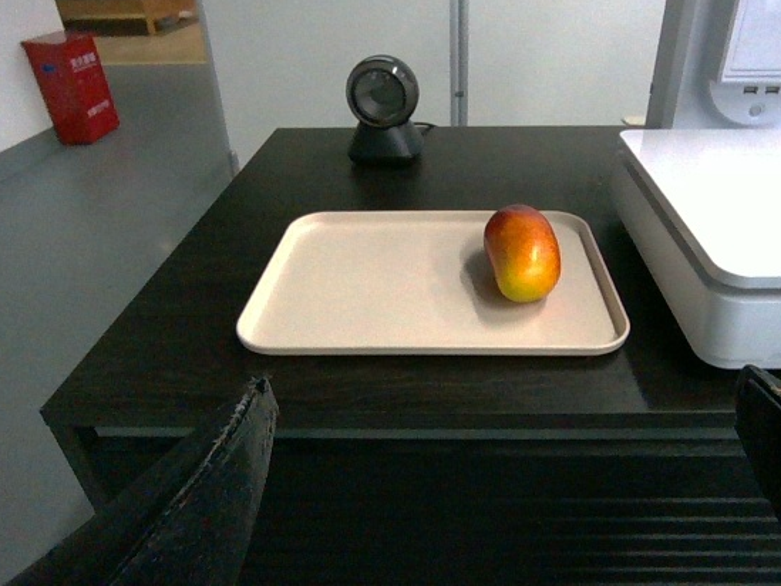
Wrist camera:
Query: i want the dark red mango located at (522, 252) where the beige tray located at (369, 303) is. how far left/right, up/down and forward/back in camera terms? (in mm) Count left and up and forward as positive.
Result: [125, -43, 26]
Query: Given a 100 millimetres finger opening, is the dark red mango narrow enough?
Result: yes
